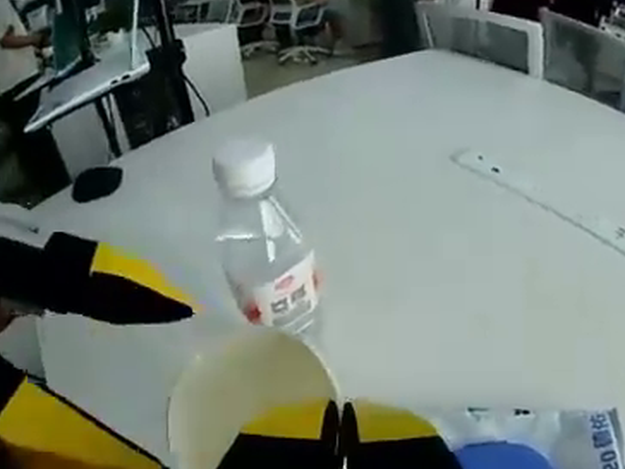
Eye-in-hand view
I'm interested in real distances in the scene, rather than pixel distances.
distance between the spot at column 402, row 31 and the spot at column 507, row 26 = 1.87 m.
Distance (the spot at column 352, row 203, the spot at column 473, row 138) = 0.28 m.
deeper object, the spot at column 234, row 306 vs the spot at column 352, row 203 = The spot at column 352, row 203.
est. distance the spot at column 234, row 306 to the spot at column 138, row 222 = 0.22 m.
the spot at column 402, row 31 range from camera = 2.43 m.
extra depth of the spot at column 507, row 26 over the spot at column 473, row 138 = 0.27 m.
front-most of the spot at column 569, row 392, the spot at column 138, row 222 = The spot at column 569, row 392.
